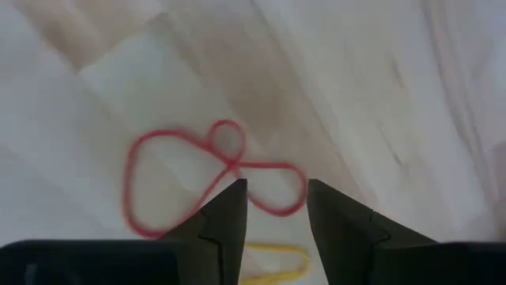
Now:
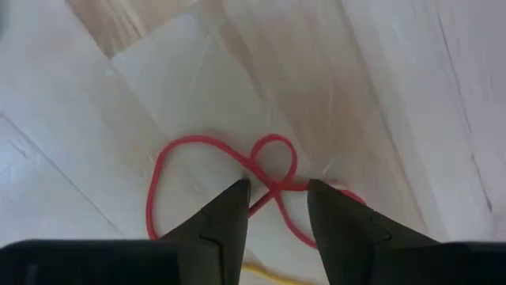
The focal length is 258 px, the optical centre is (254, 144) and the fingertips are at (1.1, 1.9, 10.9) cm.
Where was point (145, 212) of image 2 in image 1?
[122, 203]
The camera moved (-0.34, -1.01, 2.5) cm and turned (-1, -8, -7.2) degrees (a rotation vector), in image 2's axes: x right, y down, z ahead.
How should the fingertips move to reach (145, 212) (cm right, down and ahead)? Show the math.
Same point in image 1: (122, 203)
Lens distortion: small
Corrected for the turn = (122, 203) rotated by (1, 8, 7.2) degrees = (159, 181)
Disparity in y = 181 - 212 = -31 px
Pixels from centre = 181 - 144 = 37 px
Depth = (focal length * move down - pixels from centre * move ahead) / disparity = (258 * (-1.01) - 37 * 2.5) / (-31) = (-260.58 - 92.5) / (-31) = -353.08 / (-31) = 11.4 cm
Right of the camera = (x - centre x) * depth / focal length = (145 - 254) * 11.4 / 258 = -4.8 cm
Down from the camera = (y - centre y) * depth / focal length = (212 - 144) * 11.4 / 258 = 3.0 cm
From the fingertips = (right, down, depth) - fingertips = (-4.8, 3.0, 11.4) - (1.1, 1.9, 10.9) = (-5.9, 1.1, 0.5) cm
If I closed now, would that point be between the fingertips? no
